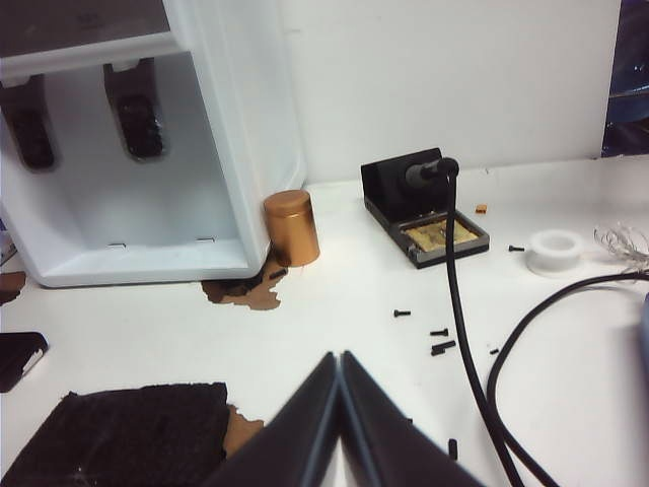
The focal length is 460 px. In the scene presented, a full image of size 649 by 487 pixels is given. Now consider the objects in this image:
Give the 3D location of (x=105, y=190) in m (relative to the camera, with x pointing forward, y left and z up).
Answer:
(0.456, 0.220, 0.051)

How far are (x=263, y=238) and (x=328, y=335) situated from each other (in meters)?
0.126

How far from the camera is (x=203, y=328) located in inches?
15.27

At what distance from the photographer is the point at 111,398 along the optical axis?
0.284m

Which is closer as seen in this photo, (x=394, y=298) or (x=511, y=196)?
(x=394, y=298)

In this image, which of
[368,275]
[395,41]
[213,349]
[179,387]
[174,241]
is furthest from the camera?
[395,41]

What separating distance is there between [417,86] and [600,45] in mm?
205

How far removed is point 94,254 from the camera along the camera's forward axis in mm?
501

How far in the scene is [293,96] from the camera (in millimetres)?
580

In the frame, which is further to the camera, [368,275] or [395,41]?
[395,41]

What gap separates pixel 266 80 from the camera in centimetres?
46.9

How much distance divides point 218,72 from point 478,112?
345 millimetres

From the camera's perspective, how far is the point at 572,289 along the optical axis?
0.358 metres

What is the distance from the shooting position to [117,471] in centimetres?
23.7

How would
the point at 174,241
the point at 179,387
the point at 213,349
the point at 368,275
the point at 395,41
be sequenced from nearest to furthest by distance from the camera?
the point at 179,387 → the point at 213,349 → the point at 368,275 → the point at 174,241 → the point at 395,41

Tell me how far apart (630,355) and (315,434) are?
306mm

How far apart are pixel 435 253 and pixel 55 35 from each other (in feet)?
1.125

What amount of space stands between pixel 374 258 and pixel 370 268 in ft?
0.055

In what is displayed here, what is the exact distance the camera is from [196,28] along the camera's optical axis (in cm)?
33.4

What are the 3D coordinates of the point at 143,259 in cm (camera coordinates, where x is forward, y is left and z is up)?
(47.3, 19.1, -1.7)

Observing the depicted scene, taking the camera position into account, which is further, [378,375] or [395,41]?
[395,41]

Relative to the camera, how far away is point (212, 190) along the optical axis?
17.28 inches

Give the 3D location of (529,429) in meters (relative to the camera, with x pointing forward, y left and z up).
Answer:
(0.264, -0.114, -0.106)
